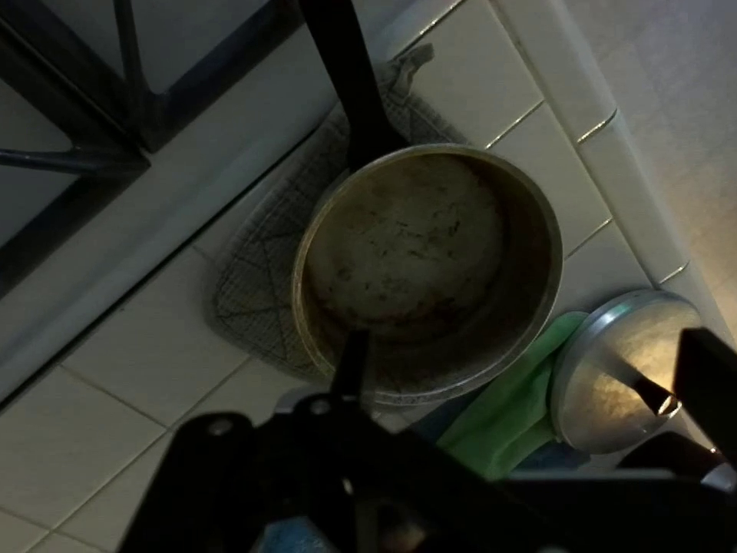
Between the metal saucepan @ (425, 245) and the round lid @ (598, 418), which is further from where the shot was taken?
the round lid
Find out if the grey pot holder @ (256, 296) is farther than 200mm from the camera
yes
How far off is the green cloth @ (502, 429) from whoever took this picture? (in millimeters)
approx. 418mm
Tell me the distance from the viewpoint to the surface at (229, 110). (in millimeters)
approx. 330mm
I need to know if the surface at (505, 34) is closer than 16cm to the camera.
no
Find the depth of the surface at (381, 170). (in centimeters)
approx. 33.4cm
